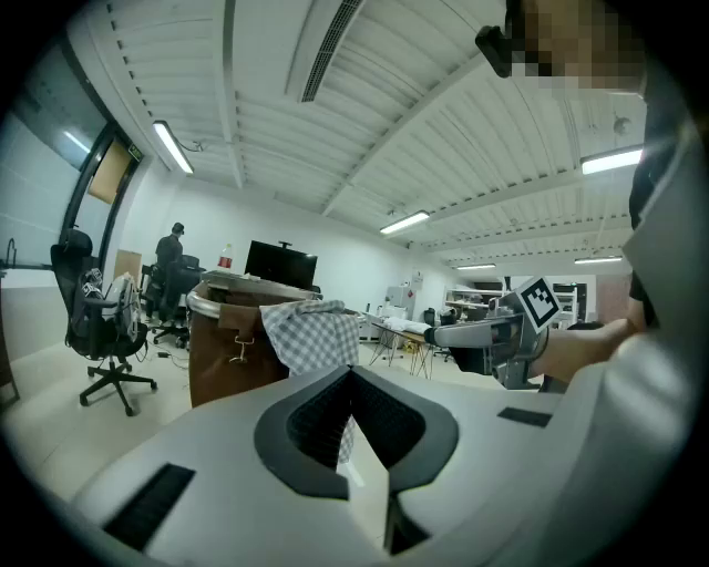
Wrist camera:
Q: What's the front-to-back distance from the cloth at pixel (310,331) to pixel (480,279), relative to the camera? Round it. Tell me briefly. If something is missing from the image, reply 'not visible'.
A: 15 feet, approximately.
Q: is pixel (390,278) more distant from the lens than pixel (243,334)
Yes or no?
A: Yes.
Q: How far off is pixel (461,216) from pixel (201,244)? Round it. Tell me briefly.
A: About 17 feet.
